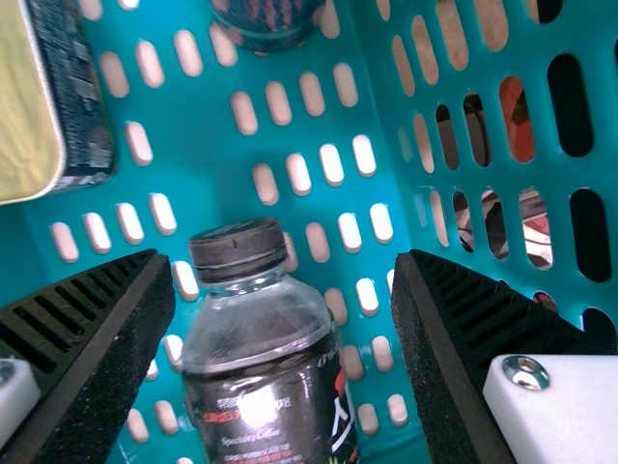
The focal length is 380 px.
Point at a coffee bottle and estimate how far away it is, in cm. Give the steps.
Pixel: (266, 388)
Opposite edges: (181, 368), (335, 335)
Span in pixels = sqrt((335 - 181)**2 + (368 - 335)**2) = 157 px
Real span ~ 6.2 cm
Depth = focal length * real span / span in pixels = 380 * 6.2 / 157 = 15.0 cm
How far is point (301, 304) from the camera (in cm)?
15.4
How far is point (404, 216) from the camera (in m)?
0.203
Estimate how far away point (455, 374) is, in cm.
7.2
